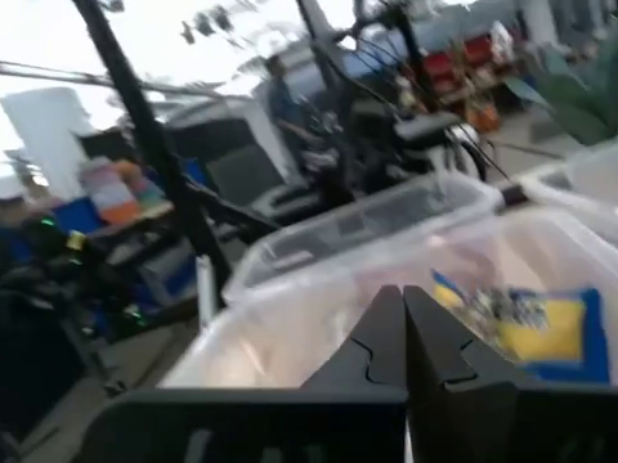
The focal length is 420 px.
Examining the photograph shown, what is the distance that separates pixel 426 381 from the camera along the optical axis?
72 millimetres

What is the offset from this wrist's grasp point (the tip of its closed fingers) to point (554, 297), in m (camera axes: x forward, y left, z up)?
(0.117, -0.117, -0.019)

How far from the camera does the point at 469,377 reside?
5.9 cm

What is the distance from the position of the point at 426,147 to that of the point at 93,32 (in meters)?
0.852

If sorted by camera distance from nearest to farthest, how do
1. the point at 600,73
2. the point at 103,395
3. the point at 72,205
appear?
1. the point at 600,73
2. the point at 72,205
3. the point at 103,395

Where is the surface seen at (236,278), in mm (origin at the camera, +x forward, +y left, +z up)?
(440, 73, -48)

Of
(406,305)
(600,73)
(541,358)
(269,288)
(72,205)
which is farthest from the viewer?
(72,205)

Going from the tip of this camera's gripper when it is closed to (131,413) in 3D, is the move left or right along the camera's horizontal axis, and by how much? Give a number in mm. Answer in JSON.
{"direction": "left", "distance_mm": 38}

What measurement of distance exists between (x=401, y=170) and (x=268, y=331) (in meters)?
0.336

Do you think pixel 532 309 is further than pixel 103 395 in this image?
No

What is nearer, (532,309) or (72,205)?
(532,309)

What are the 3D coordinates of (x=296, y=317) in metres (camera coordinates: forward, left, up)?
(0.347, 0.009, -0.071)

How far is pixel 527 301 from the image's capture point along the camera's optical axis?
0.775 ft

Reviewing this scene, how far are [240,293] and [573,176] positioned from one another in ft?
1.028

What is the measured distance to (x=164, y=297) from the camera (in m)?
2.900

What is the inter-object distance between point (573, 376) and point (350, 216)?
34.0 centimetres

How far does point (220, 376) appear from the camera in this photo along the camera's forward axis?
0.303 meters

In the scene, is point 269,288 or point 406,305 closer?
point 406,305

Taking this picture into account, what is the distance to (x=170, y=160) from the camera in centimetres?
79.6

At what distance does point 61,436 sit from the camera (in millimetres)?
3020

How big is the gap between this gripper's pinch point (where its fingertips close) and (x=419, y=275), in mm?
216

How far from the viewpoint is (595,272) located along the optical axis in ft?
0.655

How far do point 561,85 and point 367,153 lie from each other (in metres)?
0.281

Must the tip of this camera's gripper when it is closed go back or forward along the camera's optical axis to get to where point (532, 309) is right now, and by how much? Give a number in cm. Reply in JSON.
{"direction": "forward", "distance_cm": 12.4}

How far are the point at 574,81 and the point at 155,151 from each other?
68.9 centimetres

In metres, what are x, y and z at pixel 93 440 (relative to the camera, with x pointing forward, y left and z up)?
(0.036, 0.018, -0.017)

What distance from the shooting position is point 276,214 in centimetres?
134.2
